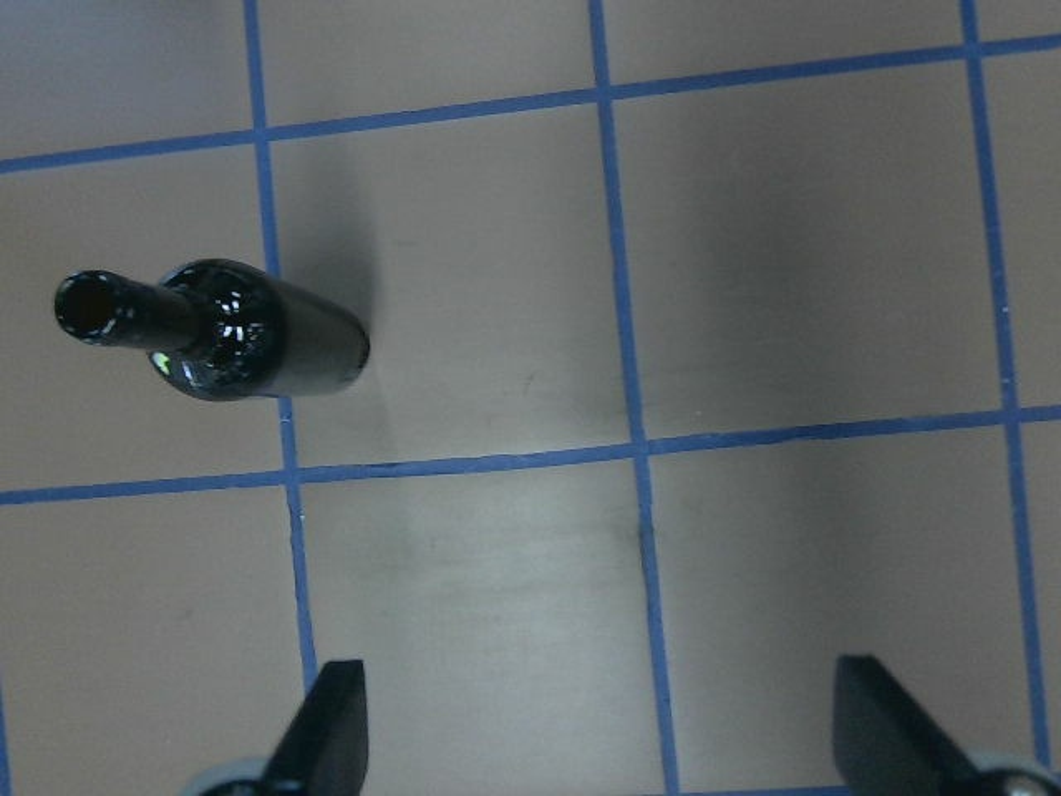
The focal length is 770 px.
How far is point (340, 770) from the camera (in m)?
0.127
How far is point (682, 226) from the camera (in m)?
0.510
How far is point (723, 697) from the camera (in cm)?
51.0
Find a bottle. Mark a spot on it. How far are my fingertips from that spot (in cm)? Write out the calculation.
Where the fingertips would meet: pixel (594, 676), depth ~ 16.0 cm
Bottle: pixel (229, 332), depth ~ 35.6 cm
Ahead = object depth - fingertip depth = 35.6 - 16.0 = 19.6 cm
Right of the fingertips ~ -15.5 cm
Down from the fingertips ~ -8.8 cm
Total distance = sqrt(ahead**2 + right**2 + down**2) = sqrt(19.6**2 + (-15.5)**2 + (-8.8)**2) = 26.5 cm
